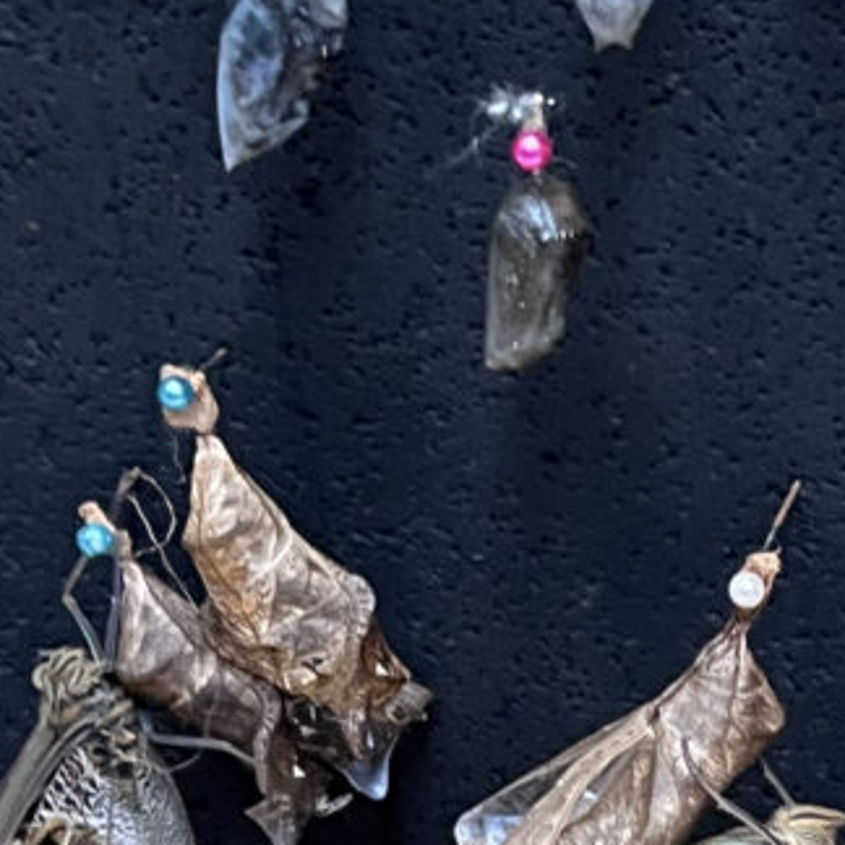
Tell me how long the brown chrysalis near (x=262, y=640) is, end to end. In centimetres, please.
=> 4.5 cm
